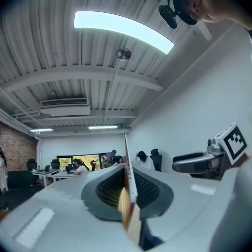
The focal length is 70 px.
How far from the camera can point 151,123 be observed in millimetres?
2409

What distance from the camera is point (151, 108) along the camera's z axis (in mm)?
2396

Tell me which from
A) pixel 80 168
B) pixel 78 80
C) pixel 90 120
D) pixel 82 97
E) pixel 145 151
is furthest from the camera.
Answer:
pixel 90 120

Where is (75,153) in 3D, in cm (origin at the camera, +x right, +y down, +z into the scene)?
(-270.2, 146.9, 332.9)

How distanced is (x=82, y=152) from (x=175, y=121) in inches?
167.03

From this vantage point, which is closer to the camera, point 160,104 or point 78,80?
point 78,80

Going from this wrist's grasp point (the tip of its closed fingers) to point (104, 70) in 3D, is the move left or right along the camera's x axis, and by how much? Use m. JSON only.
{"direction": "left", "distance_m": 0.420}

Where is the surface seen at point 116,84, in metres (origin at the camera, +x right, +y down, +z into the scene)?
(-0.243, -1.089, 1.799)

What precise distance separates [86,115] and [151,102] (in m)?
2.216

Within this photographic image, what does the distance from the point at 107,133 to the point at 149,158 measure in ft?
8.473

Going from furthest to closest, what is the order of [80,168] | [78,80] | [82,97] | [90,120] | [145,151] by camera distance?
[90,120]
[145,151]
[82,97]
[80,168]
[78,80]

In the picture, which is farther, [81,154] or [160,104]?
[81,154]

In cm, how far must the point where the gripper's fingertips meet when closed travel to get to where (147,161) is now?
182.2

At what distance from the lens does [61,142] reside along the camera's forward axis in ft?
10.493

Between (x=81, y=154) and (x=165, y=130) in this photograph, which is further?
(x=81, y=154)

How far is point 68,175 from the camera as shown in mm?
1495

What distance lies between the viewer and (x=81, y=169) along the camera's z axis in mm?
1702

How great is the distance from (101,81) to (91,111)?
4.121ft

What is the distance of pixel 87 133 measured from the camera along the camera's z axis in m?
3.293

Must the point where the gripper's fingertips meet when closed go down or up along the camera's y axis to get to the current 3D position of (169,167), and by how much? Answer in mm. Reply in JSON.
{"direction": "down", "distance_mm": 1062}

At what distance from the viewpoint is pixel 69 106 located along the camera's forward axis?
1.720 meters

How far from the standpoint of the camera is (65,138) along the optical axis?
333.0cm

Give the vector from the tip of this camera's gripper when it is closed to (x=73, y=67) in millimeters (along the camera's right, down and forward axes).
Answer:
(-978, -1185, 912)

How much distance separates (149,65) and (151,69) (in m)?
0.131

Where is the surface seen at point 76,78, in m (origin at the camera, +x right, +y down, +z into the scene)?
(-0.902, -0.890, 1.075)

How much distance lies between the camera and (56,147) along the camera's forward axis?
3.022 m

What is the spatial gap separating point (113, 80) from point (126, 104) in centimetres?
144.0
